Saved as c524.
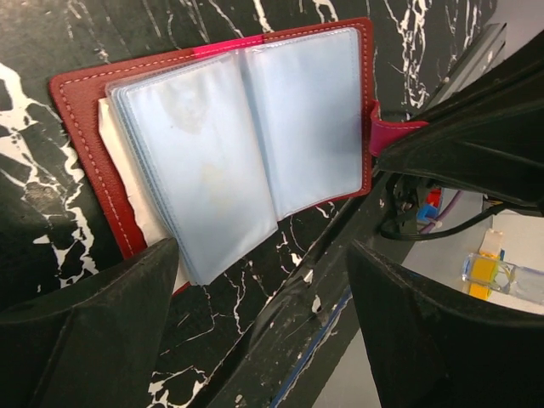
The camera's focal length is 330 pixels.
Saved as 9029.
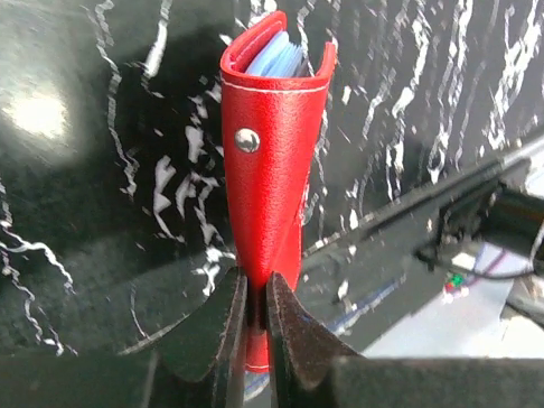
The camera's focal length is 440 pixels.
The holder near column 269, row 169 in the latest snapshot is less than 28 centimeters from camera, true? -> Yes
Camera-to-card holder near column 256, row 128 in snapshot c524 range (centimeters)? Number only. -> 17.0
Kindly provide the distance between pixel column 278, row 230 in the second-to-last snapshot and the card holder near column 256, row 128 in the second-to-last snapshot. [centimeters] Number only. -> 7.2
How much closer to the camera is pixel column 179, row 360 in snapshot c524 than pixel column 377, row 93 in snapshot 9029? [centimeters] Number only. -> 8.5
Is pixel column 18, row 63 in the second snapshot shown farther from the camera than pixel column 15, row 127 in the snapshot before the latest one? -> Yes
